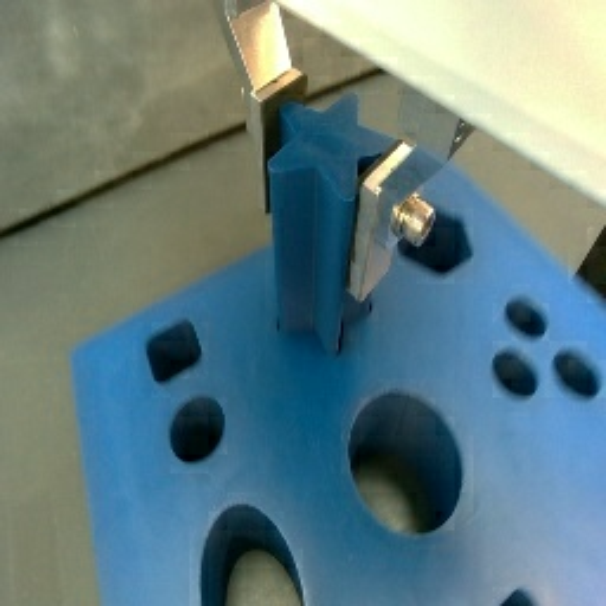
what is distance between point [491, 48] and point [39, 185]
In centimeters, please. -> A straight line from point [491, 48] to point [39, 185] would be 32.7 cm long.
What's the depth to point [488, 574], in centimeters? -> In this image, the depth of point [488, 574] is roughly 12.3 cm.
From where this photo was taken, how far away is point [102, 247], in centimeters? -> The camera sees point [102, 247] at a depth of 27.9 cm.
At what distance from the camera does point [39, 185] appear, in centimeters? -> The range from the camera to point [39, 185] is 28.9 cm.
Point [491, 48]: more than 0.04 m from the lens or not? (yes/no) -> yes
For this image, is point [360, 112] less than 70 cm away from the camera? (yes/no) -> yes
